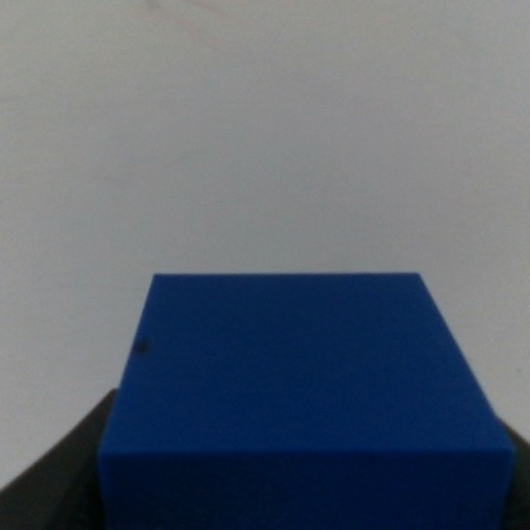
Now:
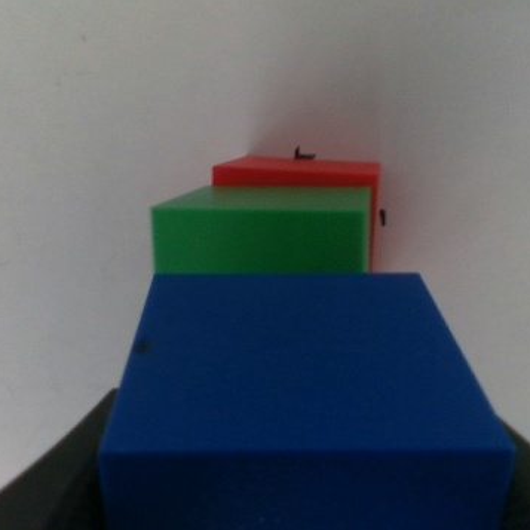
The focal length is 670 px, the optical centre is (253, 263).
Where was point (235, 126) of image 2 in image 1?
out of view
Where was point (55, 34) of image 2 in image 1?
out of view
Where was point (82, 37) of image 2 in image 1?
out of view
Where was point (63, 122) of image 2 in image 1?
out of view
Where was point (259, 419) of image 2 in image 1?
on the gripper
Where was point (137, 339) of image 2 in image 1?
on the gripper
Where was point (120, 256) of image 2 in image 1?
out of view
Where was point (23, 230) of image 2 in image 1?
out of view
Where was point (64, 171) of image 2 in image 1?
out of view
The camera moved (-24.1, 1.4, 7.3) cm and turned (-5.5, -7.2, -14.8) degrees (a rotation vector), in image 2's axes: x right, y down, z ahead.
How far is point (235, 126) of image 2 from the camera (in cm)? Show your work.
Same point in image 1: out of view, so can't triangulate
Estimated depth: about 23.9 cm
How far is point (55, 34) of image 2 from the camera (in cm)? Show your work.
Same point in image 1: out of view, so can't triangulate
Estimated depth: about 24.4 cm
